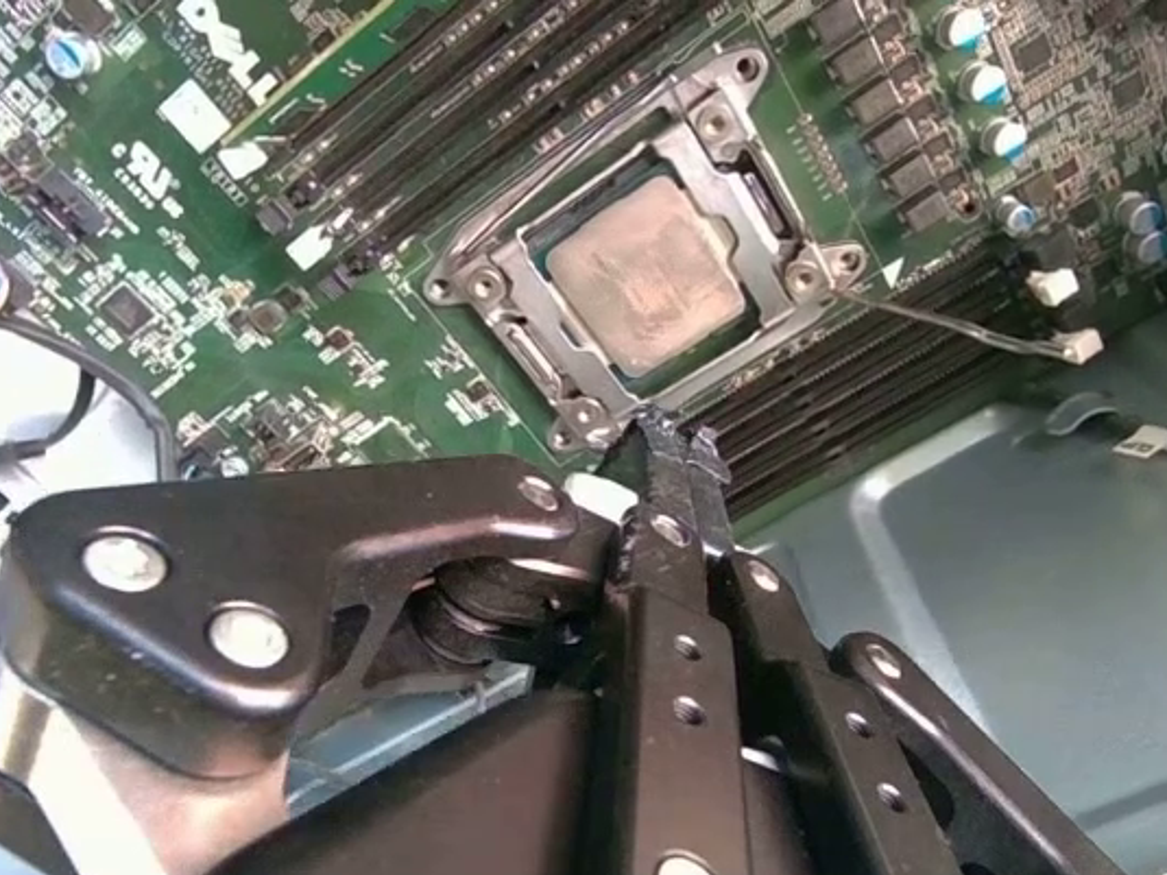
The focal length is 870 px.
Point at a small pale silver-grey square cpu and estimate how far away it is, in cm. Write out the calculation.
Location: (644, 273)
Edge pixels: (582, 322), (720, 230)
Size in the image = sqrt((720 - 582)^2 + (322 - 230)^2) = 166 px
True size ≈ 4.2 cm
Depth = focal length * true size / size in the image = 870 * 4.2 / 166 = 22.0 cm
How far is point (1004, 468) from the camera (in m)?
0.24
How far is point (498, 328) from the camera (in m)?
0.23
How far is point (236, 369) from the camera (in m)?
0.24
